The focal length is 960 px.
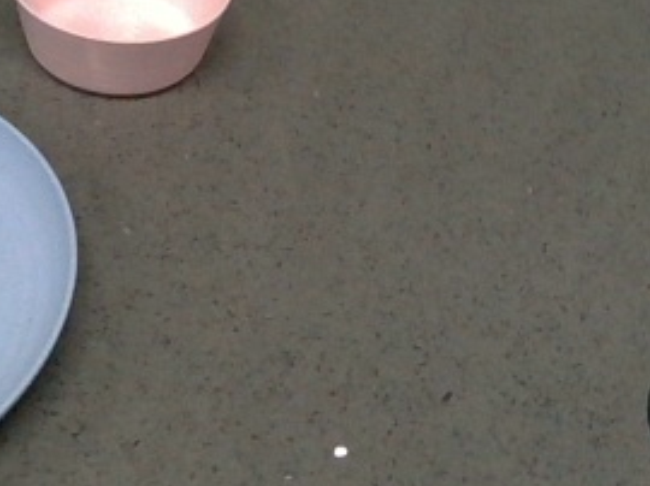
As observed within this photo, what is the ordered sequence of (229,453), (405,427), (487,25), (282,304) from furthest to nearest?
(487,25) > (282,304) > (405,427) > (229,453)

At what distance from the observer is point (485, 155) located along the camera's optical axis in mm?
516

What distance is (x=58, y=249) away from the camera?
0.38 m

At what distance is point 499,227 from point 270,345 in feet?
0.46

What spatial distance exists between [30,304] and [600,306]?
25.1cm

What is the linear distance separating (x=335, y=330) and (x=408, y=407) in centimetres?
4.3

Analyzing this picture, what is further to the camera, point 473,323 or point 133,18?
point 133,18

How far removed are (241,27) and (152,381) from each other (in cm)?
25.8

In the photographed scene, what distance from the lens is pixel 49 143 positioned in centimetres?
45.3

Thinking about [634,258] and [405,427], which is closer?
[405,427]

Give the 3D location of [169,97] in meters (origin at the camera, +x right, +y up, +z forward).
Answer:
(-0.082, 0.077, 0.497)

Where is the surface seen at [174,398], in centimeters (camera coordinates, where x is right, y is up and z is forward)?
(-5.8, -5.9, 37.0)

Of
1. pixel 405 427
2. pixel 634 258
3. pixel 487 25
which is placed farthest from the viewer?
pixel 487 25

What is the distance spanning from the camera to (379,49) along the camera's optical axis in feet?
1.86

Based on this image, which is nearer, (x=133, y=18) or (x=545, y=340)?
(x=545, y=340)

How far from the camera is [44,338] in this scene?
0.35 meters

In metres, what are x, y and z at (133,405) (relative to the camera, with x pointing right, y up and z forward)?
(-0.073, -0.062, 0.364)

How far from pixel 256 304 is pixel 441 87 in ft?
0.66

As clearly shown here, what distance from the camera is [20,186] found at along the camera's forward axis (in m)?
0.40

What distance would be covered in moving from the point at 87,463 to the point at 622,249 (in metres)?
0.28

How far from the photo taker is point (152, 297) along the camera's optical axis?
15.82 inches

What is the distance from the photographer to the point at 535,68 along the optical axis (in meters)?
0.58

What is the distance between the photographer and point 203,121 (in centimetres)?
48.8
